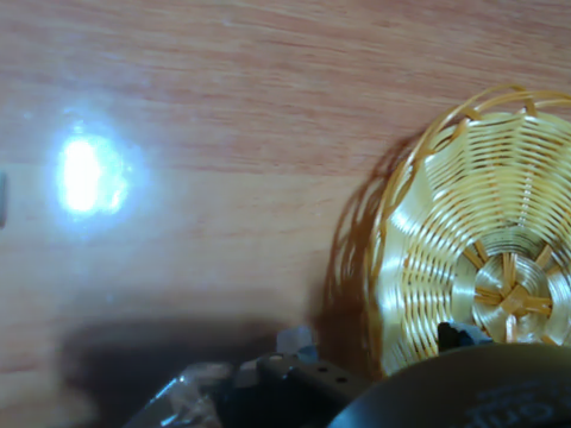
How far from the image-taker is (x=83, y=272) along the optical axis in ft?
0.747

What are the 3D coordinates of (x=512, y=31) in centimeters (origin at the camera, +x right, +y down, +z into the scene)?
(13.1, -10.6, 31.5)

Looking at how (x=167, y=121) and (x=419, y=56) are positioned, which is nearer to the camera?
(x=167, y=121)

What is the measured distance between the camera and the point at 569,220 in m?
0.297

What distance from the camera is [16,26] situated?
0.226m

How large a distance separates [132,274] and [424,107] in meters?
0.173

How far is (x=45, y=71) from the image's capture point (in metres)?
0.229

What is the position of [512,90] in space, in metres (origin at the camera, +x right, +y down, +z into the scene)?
(0.130, -0.070, 0.311)

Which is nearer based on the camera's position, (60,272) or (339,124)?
(60,272)

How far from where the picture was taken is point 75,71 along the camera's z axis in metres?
0.233

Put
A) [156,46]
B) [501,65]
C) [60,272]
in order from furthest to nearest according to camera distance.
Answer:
[501,65], [156,46], [60,272]

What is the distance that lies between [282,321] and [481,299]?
10.5 cm

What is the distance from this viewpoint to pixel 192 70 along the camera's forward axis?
0.250 metres

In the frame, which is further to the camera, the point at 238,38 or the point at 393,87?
the point at 393,87

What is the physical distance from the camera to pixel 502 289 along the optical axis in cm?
28.4

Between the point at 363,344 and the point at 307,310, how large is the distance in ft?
0.113

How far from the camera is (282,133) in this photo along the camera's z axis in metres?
0.262

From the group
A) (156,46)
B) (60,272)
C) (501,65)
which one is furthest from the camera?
(501,65)

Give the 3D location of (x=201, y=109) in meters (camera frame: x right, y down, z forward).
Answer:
(-0.039, -0.048, 0.250)

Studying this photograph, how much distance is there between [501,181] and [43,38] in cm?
23.0

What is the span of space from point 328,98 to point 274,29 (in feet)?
0.141

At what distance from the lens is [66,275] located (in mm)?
225

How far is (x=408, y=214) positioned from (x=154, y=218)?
11.8cm
